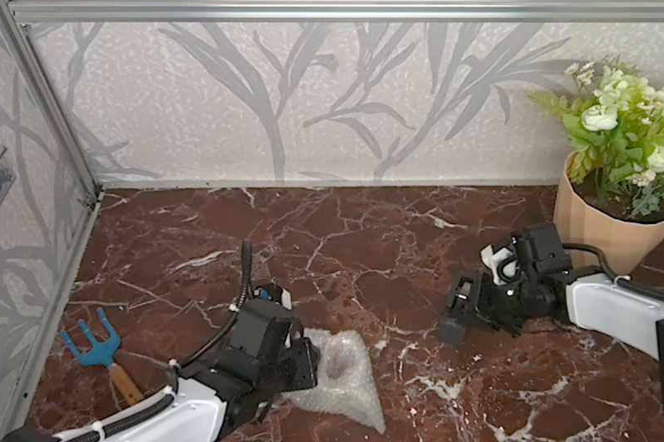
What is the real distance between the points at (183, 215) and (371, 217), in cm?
36.8
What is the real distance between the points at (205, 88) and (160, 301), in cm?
38.9
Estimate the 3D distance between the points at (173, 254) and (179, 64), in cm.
34.1
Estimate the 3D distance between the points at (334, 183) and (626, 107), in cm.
57.2
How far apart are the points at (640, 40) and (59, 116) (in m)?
1.027
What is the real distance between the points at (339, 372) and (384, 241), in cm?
31.9
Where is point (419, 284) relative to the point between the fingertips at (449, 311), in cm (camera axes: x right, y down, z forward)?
-3.8, -3.7, 9.7
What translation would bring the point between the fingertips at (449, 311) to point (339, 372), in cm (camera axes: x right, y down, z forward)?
-17.5, 7.9, -8.4
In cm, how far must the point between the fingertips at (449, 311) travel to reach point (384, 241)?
21.9
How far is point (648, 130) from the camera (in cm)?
86.7
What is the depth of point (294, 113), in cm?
114.4
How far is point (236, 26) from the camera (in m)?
1.006
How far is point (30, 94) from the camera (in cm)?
105.6
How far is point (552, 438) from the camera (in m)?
0.902
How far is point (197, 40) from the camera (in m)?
1.026
